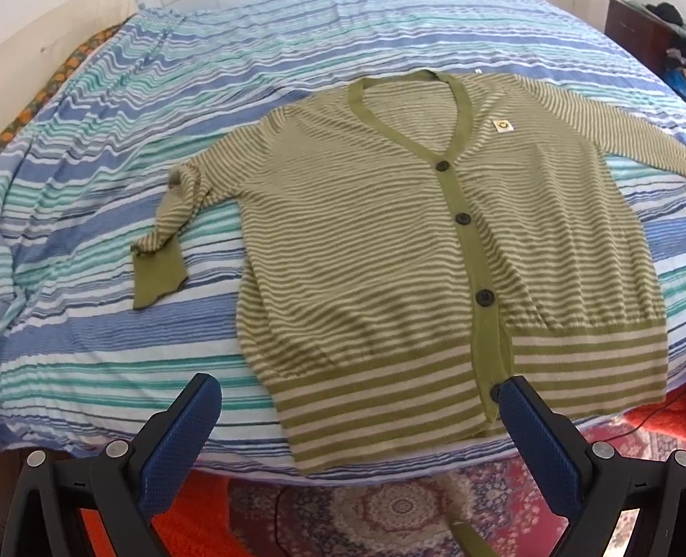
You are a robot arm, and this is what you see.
Judging by depth only, is the striped bed @ x=91, y=346 nearer to the viewer than the patterned rug @ x=390, y=514? (yes/no) -> yes
closer one? the point at x=570, y=51 / the point at x=412, y=236
Reply in plain English. -> It's the point at x=412, y=236.
Of the point at x=399, y=390 and the point at x=382, y=59, is the latter farther from the camera? (yes/no) -> yes
Would you say the point at x=114, y=69 is behind the point at x=481, y=378, depth-wise, from the camera's view? (yes/no) -> yes
What's the z-distance of the point at x=566, y=283 from the camera? Reply in plain English. -> Roughly 23.4 cm from the viewpoint.
Using depth, how far is the point at x=382, y=59 from the patterned rug @ x=390, y=514? Reply in plain English. -> Looks like 87.4 cm.
